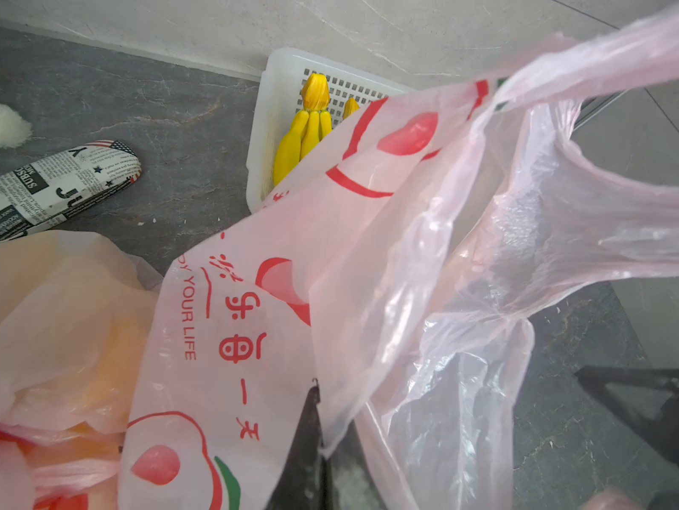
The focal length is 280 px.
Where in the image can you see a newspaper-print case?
(47, 190)

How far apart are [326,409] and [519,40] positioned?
696mm

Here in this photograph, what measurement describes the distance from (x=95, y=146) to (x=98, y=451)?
29.5 centimetres

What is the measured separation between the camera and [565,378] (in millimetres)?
471

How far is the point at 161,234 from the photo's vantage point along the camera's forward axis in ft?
1.082

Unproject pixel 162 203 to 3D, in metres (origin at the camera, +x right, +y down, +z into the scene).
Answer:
(-0.221, -0.061, 0.343)

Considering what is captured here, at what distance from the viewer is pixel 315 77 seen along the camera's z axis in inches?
13.50

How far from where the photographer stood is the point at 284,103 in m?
0.405

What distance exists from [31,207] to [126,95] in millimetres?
204

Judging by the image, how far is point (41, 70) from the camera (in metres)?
0.348

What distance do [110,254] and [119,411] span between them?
113mm

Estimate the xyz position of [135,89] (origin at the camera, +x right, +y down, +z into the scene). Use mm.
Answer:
(-294, -222, 386)

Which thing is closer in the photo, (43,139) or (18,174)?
(18,174)

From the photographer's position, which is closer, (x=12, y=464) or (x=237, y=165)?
(x=12, y=464)

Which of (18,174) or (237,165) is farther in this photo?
(237,165)

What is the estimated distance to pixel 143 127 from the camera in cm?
37.0

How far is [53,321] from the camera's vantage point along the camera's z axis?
0.158 meters

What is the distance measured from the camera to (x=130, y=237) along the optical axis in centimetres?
31.7
